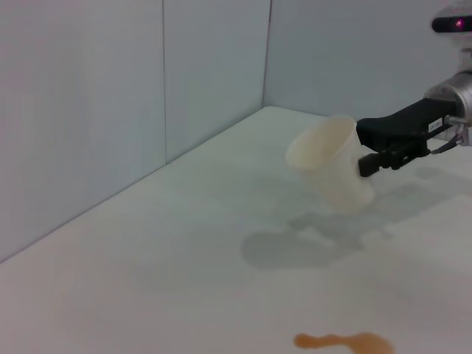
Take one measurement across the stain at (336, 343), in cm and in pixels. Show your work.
True size ≈ 8.8 cm
Edge pixels: (294, 343), (389, 343)
Apparent size = 389 − 294 = 95 px
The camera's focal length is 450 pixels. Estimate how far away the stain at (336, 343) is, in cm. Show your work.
Distance = focal length × true size ÷ apparent size = 450 × 8.8 ÷ 95 = 41.7 cm
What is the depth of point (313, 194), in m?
0.659
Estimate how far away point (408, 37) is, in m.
0.840
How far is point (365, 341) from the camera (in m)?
0.415
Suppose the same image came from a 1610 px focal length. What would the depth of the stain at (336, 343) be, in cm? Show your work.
Distance = focal length × true size ÷ apparent size = 1610 × 8.8 ÷ 95 = 149.1 cm
